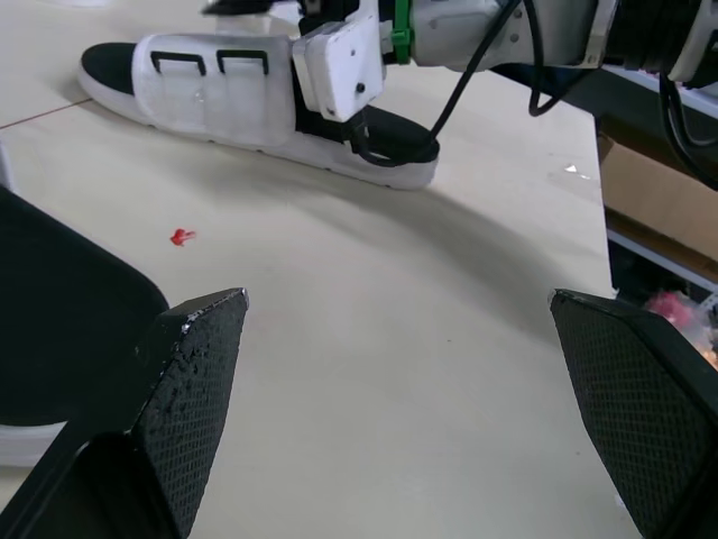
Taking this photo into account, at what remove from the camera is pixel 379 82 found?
0.881ft

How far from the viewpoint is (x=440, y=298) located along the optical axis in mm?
267

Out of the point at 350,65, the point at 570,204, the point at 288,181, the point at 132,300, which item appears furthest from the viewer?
the point at 570,204

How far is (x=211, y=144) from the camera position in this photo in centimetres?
30.8

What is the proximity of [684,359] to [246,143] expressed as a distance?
0.287 m

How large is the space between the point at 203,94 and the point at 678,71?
281mm

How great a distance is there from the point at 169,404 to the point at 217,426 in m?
0.020

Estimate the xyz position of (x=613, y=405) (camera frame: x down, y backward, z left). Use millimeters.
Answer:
(24, -77, -44)

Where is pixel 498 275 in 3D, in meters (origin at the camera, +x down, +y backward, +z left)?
(0.005, -0.300, -0.093)

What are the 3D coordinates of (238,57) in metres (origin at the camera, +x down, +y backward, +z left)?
(-0.129, -0.268, 0.075)

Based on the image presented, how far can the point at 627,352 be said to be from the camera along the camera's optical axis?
0.238ft

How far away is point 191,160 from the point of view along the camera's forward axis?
0.288 m

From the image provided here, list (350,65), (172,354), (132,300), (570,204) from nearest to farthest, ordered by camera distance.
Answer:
(172,354)
(132,300)
(350,65)
(570,204)

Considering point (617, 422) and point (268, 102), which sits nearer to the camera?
point (617, 422)

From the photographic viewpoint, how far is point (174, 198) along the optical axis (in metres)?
0.256

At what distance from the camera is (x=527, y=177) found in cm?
42.7

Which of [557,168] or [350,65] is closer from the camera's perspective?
[350,65]

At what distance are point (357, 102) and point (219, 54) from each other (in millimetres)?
92

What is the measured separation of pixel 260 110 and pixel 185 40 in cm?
6.0

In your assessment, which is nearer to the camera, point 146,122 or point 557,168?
point 146,122

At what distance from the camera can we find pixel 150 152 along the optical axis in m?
0.281

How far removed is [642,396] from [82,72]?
0.345 m

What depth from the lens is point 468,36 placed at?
266 mm
